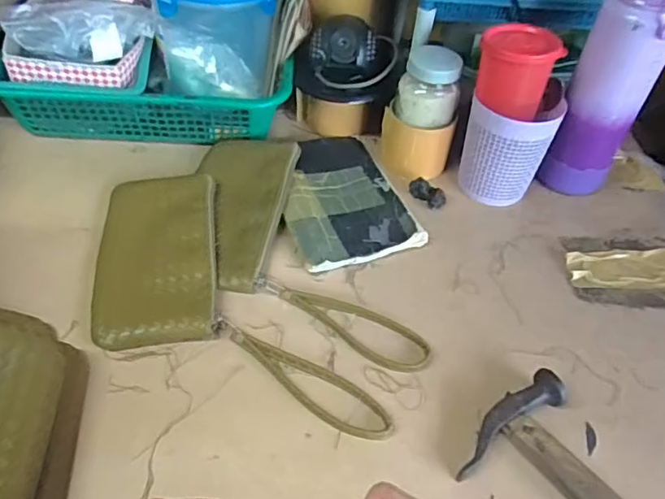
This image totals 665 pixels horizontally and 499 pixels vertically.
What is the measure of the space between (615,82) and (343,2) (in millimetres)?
328

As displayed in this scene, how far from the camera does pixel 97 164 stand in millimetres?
622

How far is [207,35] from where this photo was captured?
26.75 inches

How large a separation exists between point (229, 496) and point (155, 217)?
0.292 meters

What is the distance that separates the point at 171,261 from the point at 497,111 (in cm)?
36.7

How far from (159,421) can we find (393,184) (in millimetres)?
365

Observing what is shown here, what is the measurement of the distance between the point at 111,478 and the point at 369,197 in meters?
0.381

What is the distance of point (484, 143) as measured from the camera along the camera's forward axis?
0.595 metres

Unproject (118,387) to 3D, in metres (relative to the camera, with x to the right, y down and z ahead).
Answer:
(-0.179, 0.115, 0.455)

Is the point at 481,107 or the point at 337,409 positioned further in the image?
the point at 481,107

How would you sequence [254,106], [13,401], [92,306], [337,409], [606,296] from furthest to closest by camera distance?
[254,106] > [606,296] > [92,306] > [337,409] > [13,401]

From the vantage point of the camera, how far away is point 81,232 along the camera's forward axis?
561 mm

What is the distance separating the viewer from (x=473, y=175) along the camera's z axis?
624mm

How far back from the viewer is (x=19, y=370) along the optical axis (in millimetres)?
401

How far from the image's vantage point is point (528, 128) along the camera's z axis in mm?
558

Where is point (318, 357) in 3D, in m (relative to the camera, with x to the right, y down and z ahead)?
(-0.013, 0.097, 0.489)

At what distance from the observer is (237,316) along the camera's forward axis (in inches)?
20.07

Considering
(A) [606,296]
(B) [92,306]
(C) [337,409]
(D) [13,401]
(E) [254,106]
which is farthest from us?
(E) [254,106]

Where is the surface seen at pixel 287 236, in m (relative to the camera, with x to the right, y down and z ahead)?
(-0.048, -0.014, 0.579)

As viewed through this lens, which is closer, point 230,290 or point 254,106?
point 230,290

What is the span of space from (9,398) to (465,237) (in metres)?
0.444

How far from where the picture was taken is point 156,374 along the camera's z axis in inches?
18.39

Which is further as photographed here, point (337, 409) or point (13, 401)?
point (337, 409)
